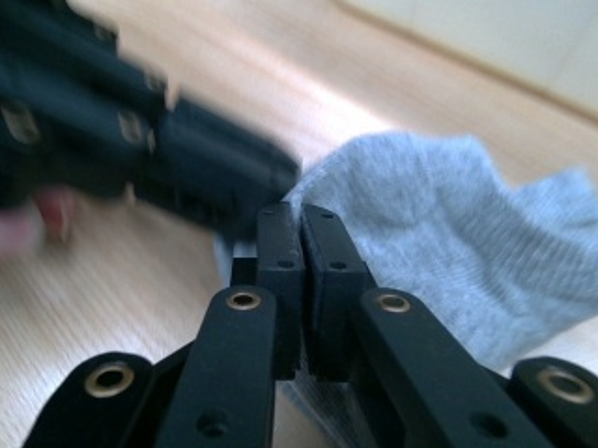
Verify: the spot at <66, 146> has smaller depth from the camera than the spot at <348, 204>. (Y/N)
Y
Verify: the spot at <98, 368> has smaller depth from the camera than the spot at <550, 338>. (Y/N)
Y
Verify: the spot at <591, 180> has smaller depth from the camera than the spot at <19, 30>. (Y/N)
N
